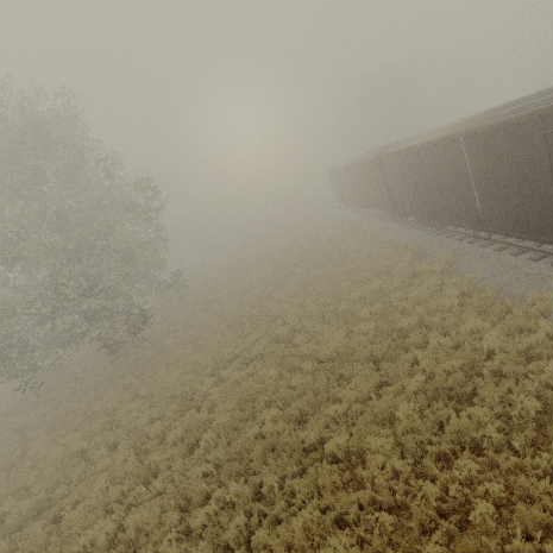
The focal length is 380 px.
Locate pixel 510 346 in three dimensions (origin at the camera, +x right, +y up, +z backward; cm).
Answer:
(610, -183, -937)

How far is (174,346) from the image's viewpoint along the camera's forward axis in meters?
21.6

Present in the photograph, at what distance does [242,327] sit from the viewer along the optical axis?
20.1m

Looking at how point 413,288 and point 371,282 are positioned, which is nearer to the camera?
point 413,288

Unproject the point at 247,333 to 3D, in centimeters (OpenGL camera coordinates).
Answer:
(-134, -285, -1876)

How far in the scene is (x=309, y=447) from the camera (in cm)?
926

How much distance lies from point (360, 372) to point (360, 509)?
4321mm

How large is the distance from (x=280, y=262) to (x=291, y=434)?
73.2 feet

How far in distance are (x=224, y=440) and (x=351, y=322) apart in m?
6.49

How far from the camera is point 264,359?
15118 millimetres

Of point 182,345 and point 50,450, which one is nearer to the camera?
point 50,450

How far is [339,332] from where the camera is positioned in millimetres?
13911

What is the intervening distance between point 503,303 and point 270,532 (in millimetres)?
9183

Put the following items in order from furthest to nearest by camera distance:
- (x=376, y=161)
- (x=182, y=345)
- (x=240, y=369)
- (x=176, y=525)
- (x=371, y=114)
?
(x=371, y=114) > (x=376, y=161) > (x=182, y=345) > (x=240, y=369) > (x=176, y=525)

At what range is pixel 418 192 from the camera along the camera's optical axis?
18636mm

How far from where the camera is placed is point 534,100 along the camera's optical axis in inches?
400

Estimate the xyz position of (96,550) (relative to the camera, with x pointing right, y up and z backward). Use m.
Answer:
(-4.01, -6.18, -8.57)

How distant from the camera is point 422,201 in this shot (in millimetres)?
18501

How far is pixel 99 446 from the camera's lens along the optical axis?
45.0 feet

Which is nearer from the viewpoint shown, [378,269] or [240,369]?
[240,369]

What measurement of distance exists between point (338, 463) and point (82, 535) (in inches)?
251

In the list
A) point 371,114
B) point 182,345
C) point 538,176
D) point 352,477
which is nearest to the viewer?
point 352,477
